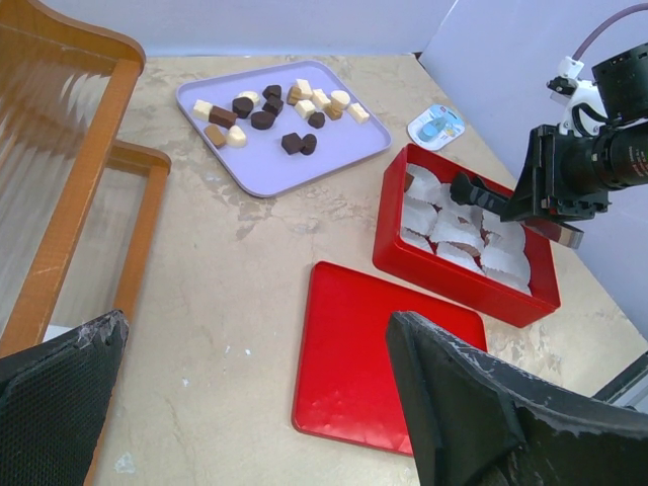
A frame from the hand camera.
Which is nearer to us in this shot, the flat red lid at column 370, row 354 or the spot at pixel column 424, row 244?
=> the flat red lid at column 370, row 354
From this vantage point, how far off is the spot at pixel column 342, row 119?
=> ~727 millimeters
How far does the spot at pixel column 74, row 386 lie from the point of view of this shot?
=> ~103 millimeters
